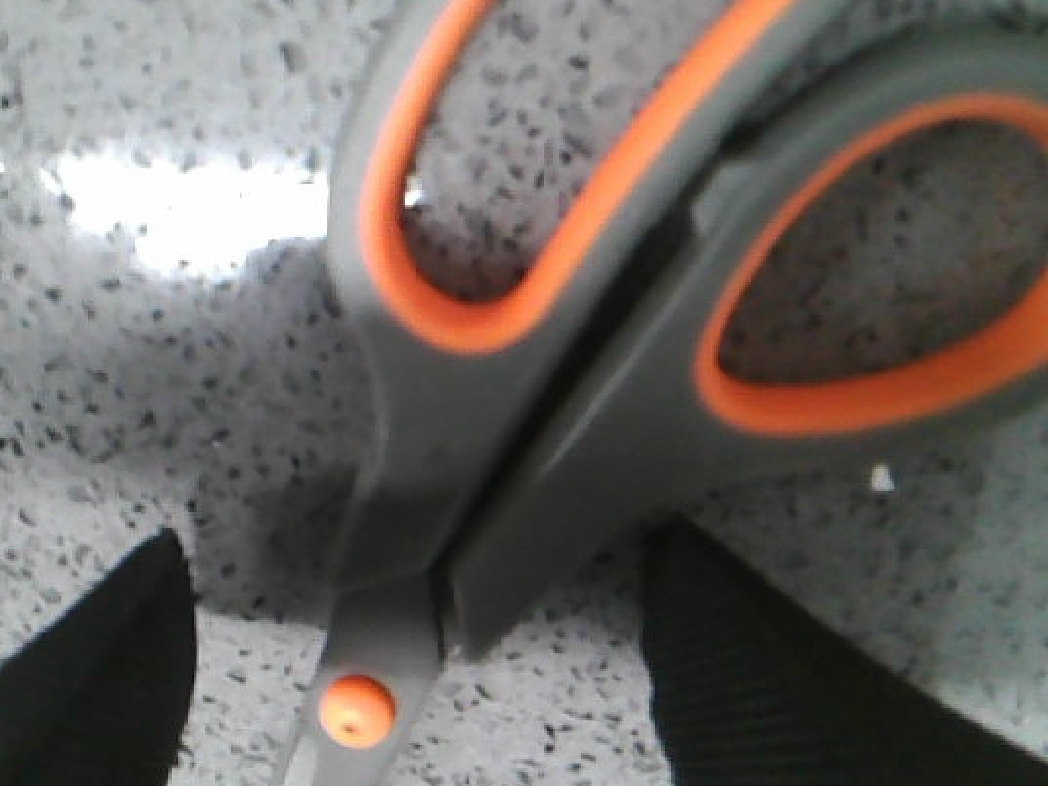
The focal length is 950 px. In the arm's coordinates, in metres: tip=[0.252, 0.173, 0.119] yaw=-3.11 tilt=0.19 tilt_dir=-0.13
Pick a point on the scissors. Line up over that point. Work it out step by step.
Scissors: pixel (550, 411)
Spot straight below the gripper: (435, 601)
Offset right in the image ≈ 0.014 m
Offset up in the image ≈ 0.025 m
Image right, in the arm's axes = (cos(yaw), sin(yaw)) = (cos(-3.11), sin(-3.11)) = (-1.000, -0.032)
Image up, in the arm's axes = (-sin(yaw), cos(yaw)) = (0.032, -1.000)
Move = offset right × image right + offset up × image up = 0.014 × (-1.000, -0.032) + 0.025 × (0.032, -1.000) = (-0.013, -0.025) m
Goal = tip + move = (0.252, 0.173) + (-0.013, -0.025) = (0.239, 0.148) m
Length of the move = √((-0.013)² + (-0.025)²) = 0.028 m
Lined up to begin with (within 0.02 m)? 0.028 ≥ 0.02, so no
